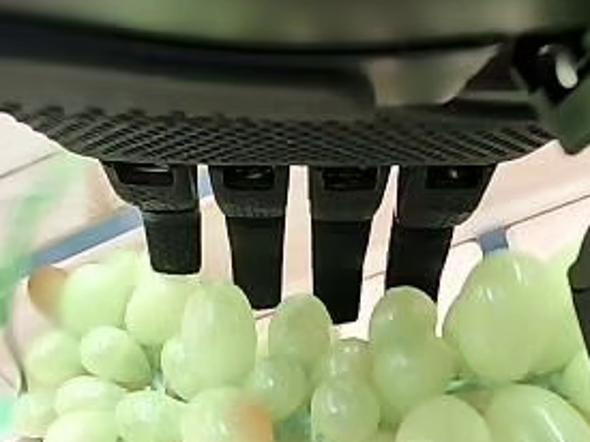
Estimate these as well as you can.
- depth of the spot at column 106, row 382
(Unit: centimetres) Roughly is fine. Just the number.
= 19
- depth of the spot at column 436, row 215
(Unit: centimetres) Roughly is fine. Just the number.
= 13
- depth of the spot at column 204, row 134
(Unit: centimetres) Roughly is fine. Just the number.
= 8
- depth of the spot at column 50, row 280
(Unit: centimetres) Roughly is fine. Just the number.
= 22
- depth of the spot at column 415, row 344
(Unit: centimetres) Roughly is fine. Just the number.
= 15
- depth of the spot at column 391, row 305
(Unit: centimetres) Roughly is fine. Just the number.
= 15
